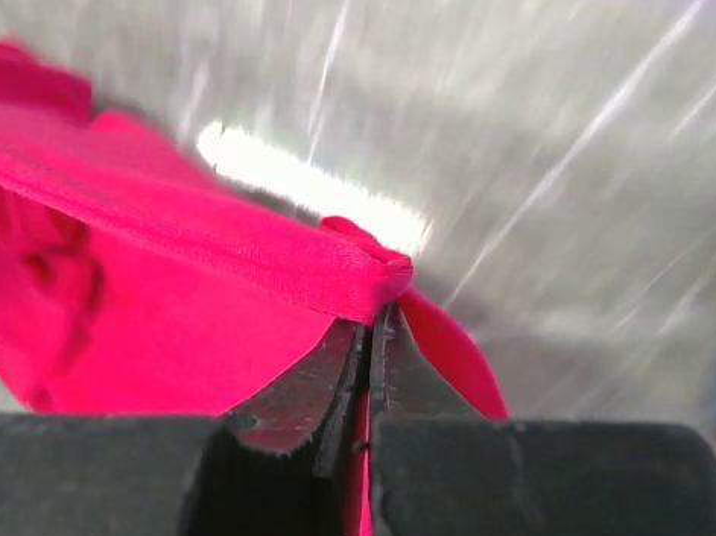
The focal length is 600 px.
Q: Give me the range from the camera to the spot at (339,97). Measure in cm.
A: roughly 43.7 cm
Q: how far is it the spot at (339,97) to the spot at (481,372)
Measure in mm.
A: roughly 220 mm
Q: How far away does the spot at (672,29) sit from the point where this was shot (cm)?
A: roughly 37.7 cm
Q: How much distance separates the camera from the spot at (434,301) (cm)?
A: roughly 41.1 cm
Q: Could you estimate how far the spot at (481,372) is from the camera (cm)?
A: roughly 39.3 cm
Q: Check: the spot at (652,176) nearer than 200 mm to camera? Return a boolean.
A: false
